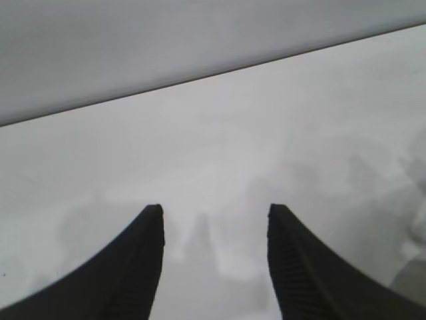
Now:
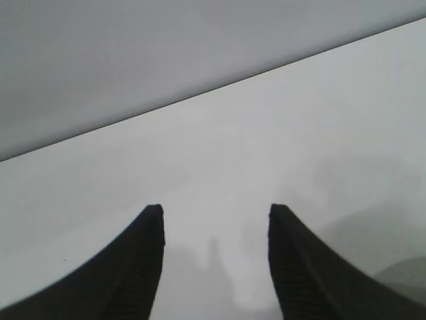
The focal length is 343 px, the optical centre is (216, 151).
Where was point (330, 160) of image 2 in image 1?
[332, 166]
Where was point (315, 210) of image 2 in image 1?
[311, 223]
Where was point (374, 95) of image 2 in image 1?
[387, 94]
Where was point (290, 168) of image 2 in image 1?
[287, 172]
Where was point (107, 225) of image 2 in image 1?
[66, 224]
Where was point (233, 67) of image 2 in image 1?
[231, 44]
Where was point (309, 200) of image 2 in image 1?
[304, 211]
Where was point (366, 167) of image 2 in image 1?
[371, 178]
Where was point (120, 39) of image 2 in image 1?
out of view
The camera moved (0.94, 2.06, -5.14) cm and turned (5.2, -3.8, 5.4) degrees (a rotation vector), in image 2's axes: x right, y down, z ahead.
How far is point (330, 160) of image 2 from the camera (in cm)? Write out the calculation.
Same point in image 1: (332, 166)
Lens distortion: small
Corrected for the turn = (332, 166) rotated by (-5.2, 3.8, -5.4) degrees = (361, 186)
Parallax in x = 361 − 330 = 31 px
Pixels from centre = 361 − 216 = 145 px
Depth = (focal length × move right − pixels from centre × move ahead) ÷ parallax = (343 × 0.94 − 145 × (-5.14)) ÷ 31 = (322.42 − (-745.3)) ÷ 31 = 1067.72 ÷ 31 = 34.4 cm
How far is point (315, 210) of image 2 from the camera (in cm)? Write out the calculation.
Same point in image 1: (311, 223)
Lens distortion: small
Corrected for the turn = (311, 223) rotated by (-5.2, 3.8, -5.4) degrees = (347, 247)
Parallax in y = 247 − 210 = 37 px
Pixels from centre = 247 − 151 = 96 px
Depth = (focal length × move down − pixels from centre × move ahead) ÷ parallax = (343 × 2.06 − 96 × (-5.14)) ÷ 37 = (706.58 − (-493.44)) ÷ 37 = 1200.02 ÷ 37 = 32.4 cm
